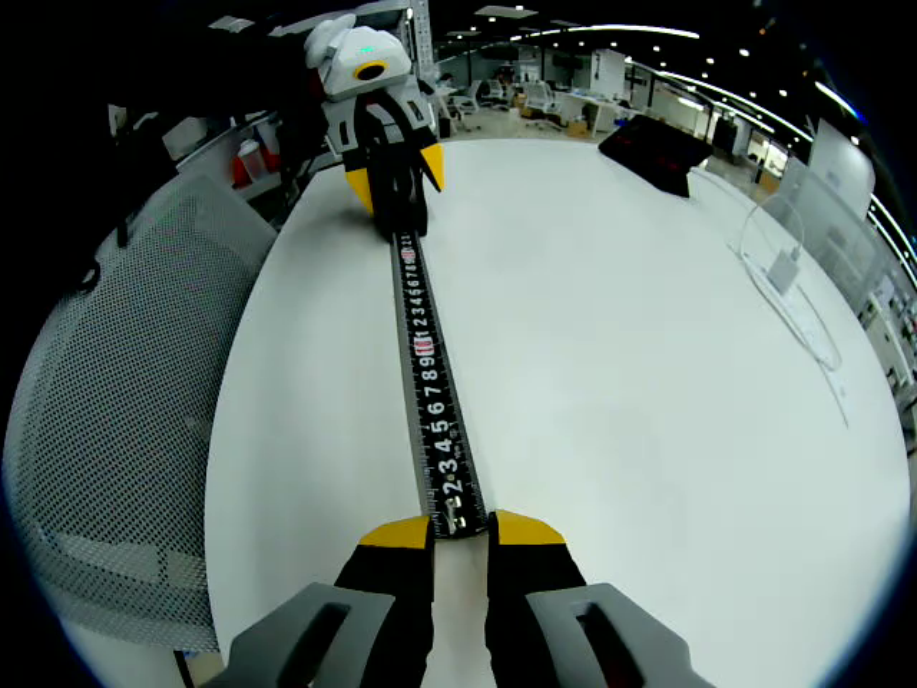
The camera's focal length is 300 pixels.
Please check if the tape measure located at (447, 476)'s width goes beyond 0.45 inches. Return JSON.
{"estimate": true}
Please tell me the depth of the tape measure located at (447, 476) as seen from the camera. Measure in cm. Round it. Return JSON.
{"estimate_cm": 13}
